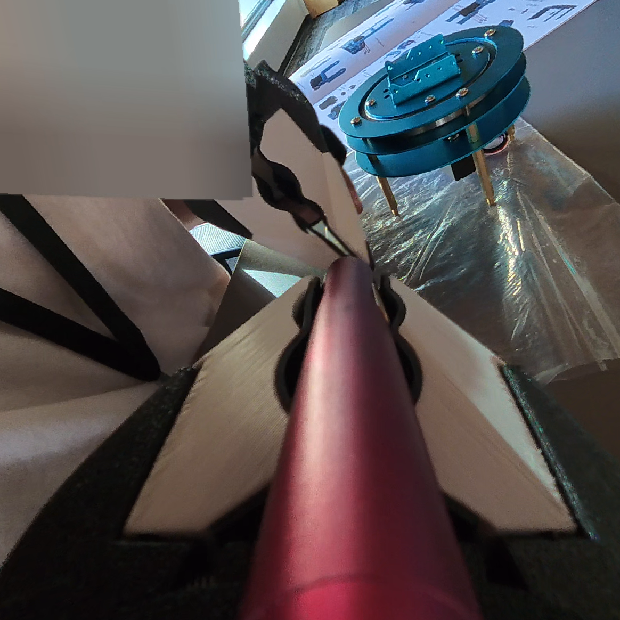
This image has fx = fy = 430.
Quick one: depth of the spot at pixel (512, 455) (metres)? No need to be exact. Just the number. 0.07
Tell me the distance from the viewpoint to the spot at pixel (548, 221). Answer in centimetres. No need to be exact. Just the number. 24
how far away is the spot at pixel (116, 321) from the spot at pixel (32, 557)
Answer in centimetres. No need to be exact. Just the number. 22
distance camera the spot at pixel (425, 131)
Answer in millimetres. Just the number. 245
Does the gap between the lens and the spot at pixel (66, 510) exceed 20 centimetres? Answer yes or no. no
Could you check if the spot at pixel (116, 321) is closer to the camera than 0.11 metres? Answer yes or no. no
